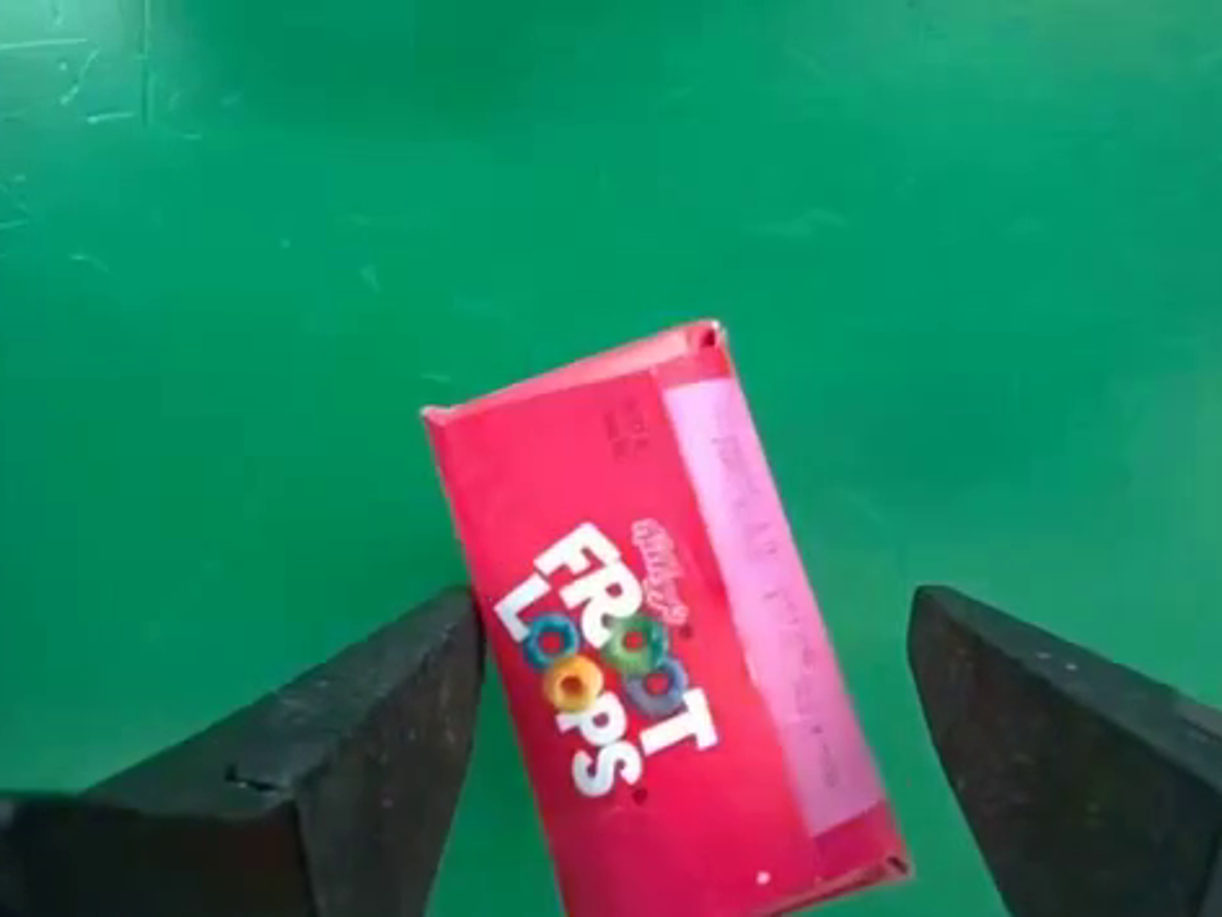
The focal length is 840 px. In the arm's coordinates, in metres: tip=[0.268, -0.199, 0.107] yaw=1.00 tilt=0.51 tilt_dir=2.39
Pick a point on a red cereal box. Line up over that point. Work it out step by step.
Red cereal box: pixel (656, 677)
Going straight down, the gripper lands at: (701, 620)
Gap right in the picture ≈ -0.007 m
Gap up in the picture ≈ -0.007 m
Picture right, in the arm's axes = (cos(yaw), sin(yaw)) = (cos(1.00), sin(1.00)) = (0.540, 0.841)
Picture up, in the arm's axes = (-sin(yaw), cos(yaw)) = (-0.841, 0.540)
Move = gap right × picture right + gap up × picture up = -0.007 × (0.540, 0.841) + (-0.007) × (-0.841, 0.540) = (0.002, -0.010) m
Goal = tip + move = (0.268, -0.199) + (0.002, -0.010) = (0.270, -0.209) m
Distance to move = √(0.002² + (-0.010)²) = 0.010 m
Lined up before moving (within 0.02 m)? 0.010 < 0.02, so yes
